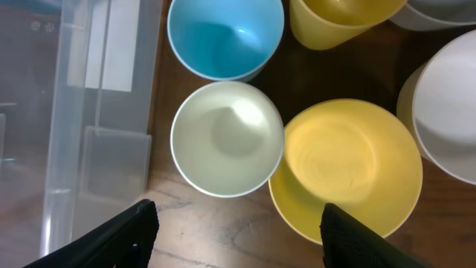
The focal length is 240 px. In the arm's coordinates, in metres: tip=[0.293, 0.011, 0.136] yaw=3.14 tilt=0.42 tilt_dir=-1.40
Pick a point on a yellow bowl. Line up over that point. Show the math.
Yellow bowl: pixel (352, 158)
Spot straight below the gripper: (244, 179)
Offset right in the image ≈ 0.101 m
Offset up in the image ≈ 0.008 m
Image right, in the arm's axes = (cos(yaw), sin(yaw)) = (cos(3.14), sin(3.14)) = (-1.000, 0.002)
Image up, in the arm's axes = (-sin(yaw), cos(yaw)) = (-0.002, -1.000)
Move = offset right × image right + offset up × image up = 0.101 × (-1.000, 0.002) + 0.008 × (-0.002, -1.000) = (-0.101, -0.008) m
Target = tip + move = (0.293, 0.011) + (-0.101, -0.008) = (0.192, 0.003) m
Distance to move = √((-0.101)² + (-0.008)²) = 0.101 m
Already lined up (within 0.02 m)? 0.101 ≥ 0.02, so no
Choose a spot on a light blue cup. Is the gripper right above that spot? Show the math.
Light blue cup: pixel (225, 32)
Spot straight below the gripper: (244, 179)
Offset right in the image ≈ -0.022 m
Offset up in the image ≈ 0.132 m
Image right, in the arm's axes = (cos(yaw), sin(yaw)) = (cos(3.14), sin(3.14)) = (-1.000, 0.002)
Image up, in the arm's axes = (-sin(yaw), cos(yaw)) = (-0.002, -1.000)
Move = offset right × image right + offset up × image up = -0.022 × (-1.000, 0.002) + 0.132 × (-0.002, -1.000) = (0.022, -0.132) m
Target = tip + move = (0.293, 0.011) + (0.022, -0.132) = (0.315, -0.121) m
Distance to move = √(0.022² + (-0.132)²) = 0.134 m
Lined up (within 0.02 m)? 0.134 ≥ 0.02, so no
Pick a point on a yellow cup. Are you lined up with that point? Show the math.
Yellow cup: pixel (321, 32)
Spot straight below the gripper: (244, 179)
Offset right in the image ≈ 0.055 m
Offset up in the image ≈ 0.106 m
Image right, in the arm's axes = (cos(yaw), sin(yaw)) = (cos(3.14), sin(3.14)) = (-1.000, 0.002)
Image up, in the arm's axes = (-sin(yaw), cos(yaw)) = (-0.002, -1.000)
Move = offset right × image right + offset up × image up = 0.055 × (-1.000, 0.002) + 0.106 × (-0.002, -1.000) = (-0.055, -0.106) m
Target = tip + move = (0.293, 0.011) + (-0.055, -0.106) = (0.238, -0.095) m
Distance to move = √((-0.055)² + (-0.106)²) = 0.119 m
Lined up (within 0.02 m)? 0.119 ≥ 0.02, so no
